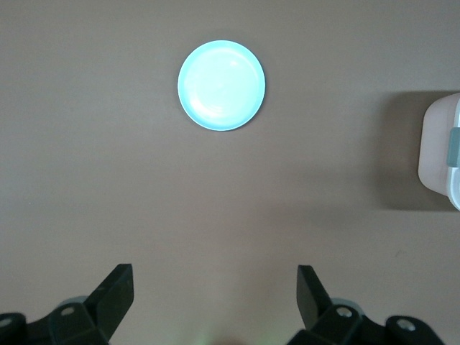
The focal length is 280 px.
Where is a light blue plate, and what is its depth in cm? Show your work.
Pixel: (221, 85)
Opposite edges: (189, 117), (252, 54)
Apparent size = sqrt((252 - 189)**2 + (117 - 54)**2) = 89 px
Physical size ~ 18.6 cm
Distance = focal length * physical size / apparent size = 280 * 18.6 / 89 = 58.5 cm
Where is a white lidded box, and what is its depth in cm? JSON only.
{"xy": [440, 144], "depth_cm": 51.3}
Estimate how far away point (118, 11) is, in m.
0.60
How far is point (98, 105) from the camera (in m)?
0.63
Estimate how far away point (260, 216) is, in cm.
64.3
